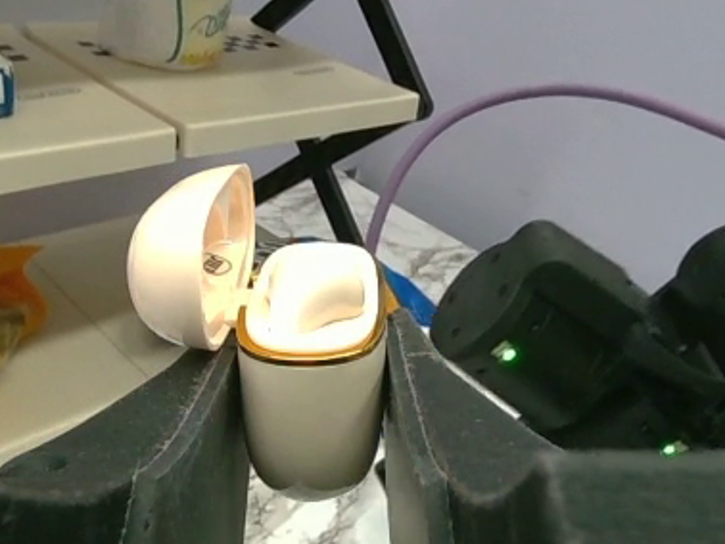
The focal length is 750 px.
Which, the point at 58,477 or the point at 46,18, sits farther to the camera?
the point at 46,18

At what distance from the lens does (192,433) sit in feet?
0.287

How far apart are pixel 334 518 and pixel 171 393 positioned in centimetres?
45.4

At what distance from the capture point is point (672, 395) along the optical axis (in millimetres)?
305

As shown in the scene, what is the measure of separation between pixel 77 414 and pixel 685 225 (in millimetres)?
614

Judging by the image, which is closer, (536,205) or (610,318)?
(610,318)

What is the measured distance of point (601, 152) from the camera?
0.825m

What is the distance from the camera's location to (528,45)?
848 millimetres

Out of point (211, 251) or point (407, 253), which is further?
point (407, 253)

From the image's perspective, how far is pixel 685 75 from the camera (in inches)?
29.20

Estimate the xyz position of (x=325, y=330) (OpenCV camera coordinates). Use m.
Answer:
(-0.005, 0.008, 0.109)

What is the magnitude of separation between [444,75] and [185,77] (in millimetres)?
451

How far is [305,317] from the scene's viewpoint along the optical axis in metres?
0.109

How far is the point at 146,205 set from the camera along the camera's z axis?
0.790 metres

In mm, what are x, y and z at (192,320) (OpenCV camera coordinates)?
(-24, 7, 105)

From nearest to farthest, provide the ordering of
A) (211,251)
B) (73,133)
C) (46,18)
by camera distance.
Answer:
(211,251)
(73,133)
(46,18)

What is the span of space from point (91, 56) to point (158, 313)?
521 millimetres

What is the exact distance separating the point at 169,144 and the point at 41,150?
0.269 feet

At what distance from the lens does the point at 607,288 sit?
28.9 cm

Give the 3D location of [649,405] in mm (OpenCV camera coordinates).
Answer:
(115, 53, 305)

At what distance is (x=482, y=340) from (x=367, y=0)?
448mm

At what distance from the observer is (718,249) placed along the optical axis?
0.315m

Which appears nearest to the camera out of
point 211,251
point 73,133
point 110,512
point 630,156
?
point 110,512
